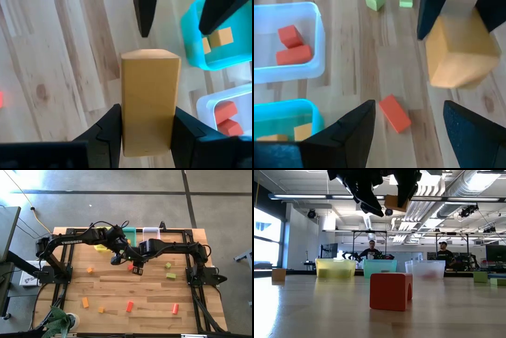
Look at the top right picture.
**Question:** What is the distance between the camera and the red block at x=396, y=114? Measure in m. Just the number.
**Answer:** 0.288

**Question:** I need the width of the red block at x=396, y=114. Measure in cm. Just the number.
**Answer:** 3.3

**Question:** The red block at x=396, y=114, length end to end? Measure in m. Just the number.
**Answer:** 0.063

